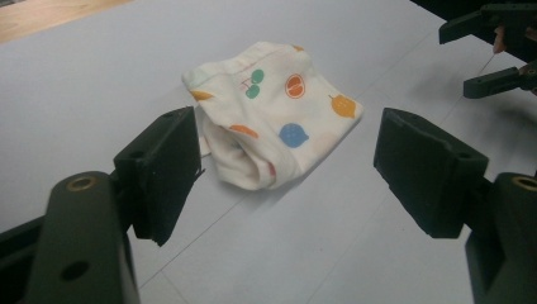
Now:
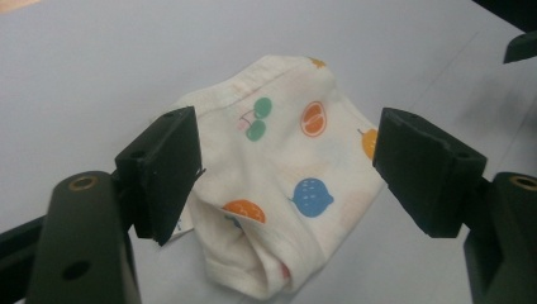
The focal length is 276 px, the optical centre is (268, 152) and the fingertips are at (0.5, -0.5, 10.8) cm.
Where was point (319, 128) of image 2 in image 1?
[300, 93]
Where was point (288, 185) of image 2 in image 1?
[275, 127]
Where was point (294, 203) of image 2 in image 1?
[280, 138]
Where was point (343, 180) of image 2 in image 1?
[317, 126]
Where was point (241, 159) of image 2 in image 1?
[242, 106]
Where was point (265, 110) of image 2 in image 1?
[259, 78]
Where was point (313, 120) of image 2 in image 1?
[295, 87]
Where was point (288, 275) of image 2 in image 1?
[273, 172]
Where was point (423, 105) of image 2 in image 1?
[383, 82]
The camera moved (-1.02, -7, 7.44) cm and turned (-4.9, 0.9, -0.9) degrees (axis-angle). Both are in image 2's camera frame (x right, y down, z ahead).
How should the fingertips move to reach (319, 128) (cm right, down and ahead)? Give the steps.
Match in image 1: (300, 93)
Lens distortion: small
Without the rotation = (300, 93) rotated by (4.9, -0.9, 0.9) degrees = (297, 68)
Disparity in y = 68 - 128 = -60 px
Pixels from centre = 68 - 152 = -84 px
Depth = (focal length * move down - pixels from centre * move ahead) / disparity = (276 * (-7) - (-84) * 7.44) / (-60) = (-1932 - (-624.96)) / (-60) = -1307.04 / (-60) = 21.8 cm
Right of the camera = (x - centre x) * depth / focal length = (319 - 268) * 21.8 / 276 = 4.0 cm
Down from the camera = (y - centre y) * depth / focal length = (128 - 152) * 21.8 / 276 = -1.9 cm
From the fingertips = (right, down, depth) - fingertips = (4.0, -1.9, 21.8) - (0.5, -0.5, 10.8) = (3.5, -1.4, 11.0) cm
Between the fingers? no
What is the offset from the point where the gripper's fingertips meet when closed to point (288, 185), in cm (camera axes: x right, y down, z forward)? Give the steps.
Match in image 1: (275, 127)
Lens distortion: small
Without the rotation = (275, 127) rotated by (4.9, -0.9, 0.9) degrees = (271, 103)
Disparity in y = 103 - 185 = -82 px
Pixels from centre = 103 - 152 = -49 px
Depth = (focal length * move down - pixels from centre * move ahead) / disparity = (276 * (-7) - (-49) * 7.44) / (-82) = (-1932 - (-364.56)) / (-82) = -1567.44 / (-82) = 19.1 cm
Right of the camera = (x - centre x) * depth / focal length = (288 - 268) * 19.1 / 276 = 1.4 cm
Down from the camera = (y - centre y) * depth / focal length = (185 - 152) * 19.1 / 276 = 2.3 cm
From the fingertips = (right, down, depth) - fingertips = (1.4, 2.3, 19.1) - (0.5, -0.5, 10.8) = (0.9, 2.8, 8.3) cm
Between the fingers? no
